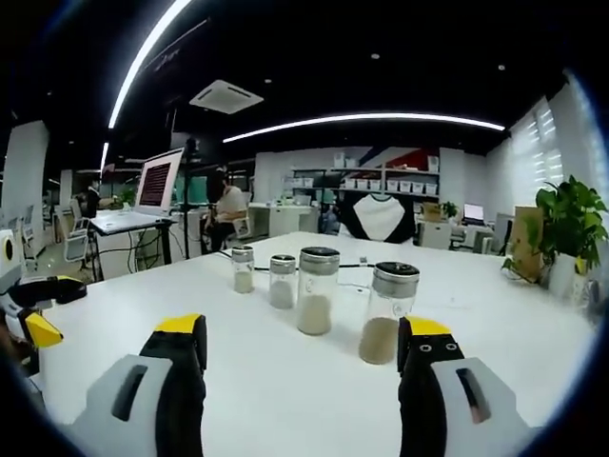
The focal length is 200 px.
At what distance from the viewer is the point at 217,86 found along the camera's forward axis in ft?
6.61

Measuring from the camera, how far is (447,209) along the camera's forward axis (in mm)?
2365

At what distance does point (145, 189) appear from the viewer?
620mm

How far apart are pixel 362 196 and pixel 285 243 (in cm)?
62.0

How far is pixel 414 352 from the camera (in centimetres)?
6.4

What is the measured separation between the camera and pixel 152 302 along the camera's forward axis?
279mm

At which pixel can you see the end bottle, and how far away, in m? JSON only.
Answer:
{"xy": [383, 314], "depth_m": 0.189}

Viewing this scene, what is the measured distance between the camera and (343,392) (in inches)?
6.05

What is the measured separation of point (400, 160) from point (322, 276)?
5013 millimetres

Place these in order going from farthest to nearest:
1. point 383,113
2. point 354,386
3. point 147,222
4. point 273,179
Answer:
point 273,179 → point 383,113 → point 147,222 → point 354,386

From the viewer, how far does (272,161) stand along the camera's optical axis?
19.257 feet

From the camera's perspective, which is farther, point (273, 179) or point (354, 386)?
point (273, 179)

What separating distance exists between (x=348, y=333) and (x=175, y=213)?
6.485 ft

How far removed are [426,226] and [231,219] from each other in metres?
2.46

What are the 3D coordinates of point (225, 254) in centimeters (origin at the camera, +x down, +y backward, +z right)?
(8.7, -61.1, -24.9)

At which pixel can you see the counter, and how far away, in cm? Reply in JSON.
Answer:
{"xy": [285, 380], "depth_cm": 17.3}

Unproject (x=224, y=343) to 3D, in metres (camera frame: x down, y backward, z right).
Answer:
(0.156, -0.224, -0.107)

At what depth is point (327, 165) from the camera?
518.6 centimetres

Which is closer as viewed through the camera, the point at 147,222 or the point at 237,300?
the point at 237,300
